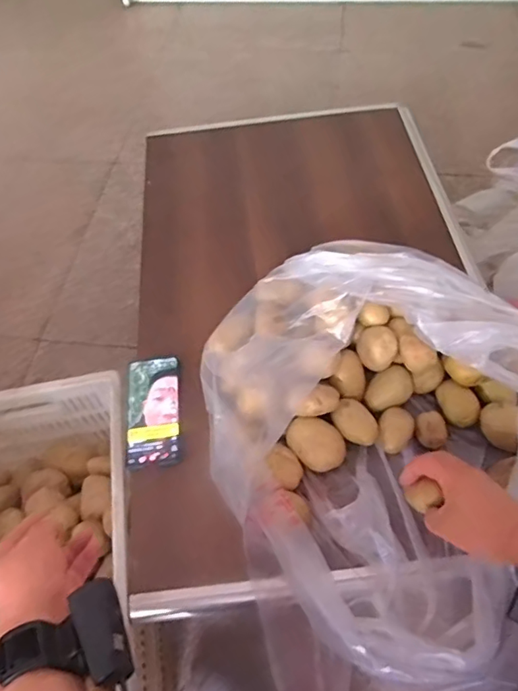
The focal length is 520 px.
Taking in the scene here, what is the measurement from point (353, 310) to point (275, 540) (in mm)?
300

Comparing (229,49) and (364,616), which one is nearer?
(364,616)

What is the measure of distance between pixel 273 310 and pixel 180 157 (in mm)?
415

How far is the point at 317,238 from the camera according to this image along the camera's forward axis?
895mm

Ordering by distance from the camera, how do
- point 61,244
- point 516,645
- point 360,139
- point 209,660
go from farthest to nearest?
point 61,244
point 360,139
point 209,660
point 516,645

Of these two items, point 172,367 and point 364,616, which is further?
point 172,367

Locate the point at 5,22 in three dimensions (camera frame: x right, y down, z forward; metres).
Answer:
(-0.986, -1.255, 2.029)

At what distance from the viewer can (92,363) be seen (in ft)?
3.66

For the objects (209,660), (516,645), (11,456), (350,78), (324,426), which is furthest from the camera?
(350,78)

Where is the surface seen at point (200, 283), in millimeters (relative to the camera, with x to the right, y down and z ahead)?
(-92, -97, 820)

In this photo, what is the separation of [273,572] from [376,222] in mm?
619

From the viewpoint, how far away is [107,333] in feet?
3.74

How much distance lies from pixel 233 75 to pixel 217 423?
149.0 centimetres

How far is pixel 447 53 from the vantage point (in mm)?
1629

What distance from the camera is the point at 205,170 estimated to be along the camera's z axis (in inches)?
39.14

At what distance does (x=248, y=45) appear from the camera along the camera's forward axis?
1788 mm

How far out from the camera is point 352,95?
1.70 m

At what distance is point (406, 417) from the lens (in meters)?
0.68

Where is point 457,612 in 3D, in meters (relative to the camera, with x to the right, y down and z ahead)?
(0.215, 0.289, 0.565)

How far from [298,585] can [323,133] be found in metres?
0.85

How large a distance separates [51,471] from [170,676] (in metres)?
0.35

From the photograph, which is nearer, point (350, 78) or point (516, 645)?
point (516, 645)

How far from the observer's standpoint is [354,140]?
1.04 m
